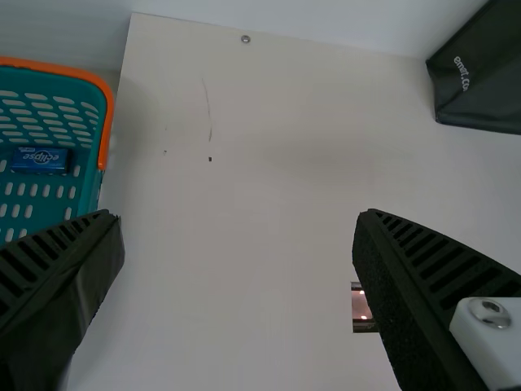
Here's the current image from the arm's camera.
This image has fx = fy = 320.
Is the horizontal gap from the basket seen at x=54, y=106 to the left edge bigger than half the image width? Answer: No
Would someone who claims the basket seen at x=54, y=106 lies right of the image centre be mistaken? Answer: Yes
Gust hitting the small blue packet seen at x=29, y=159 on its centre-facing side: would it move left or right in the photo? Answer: Left
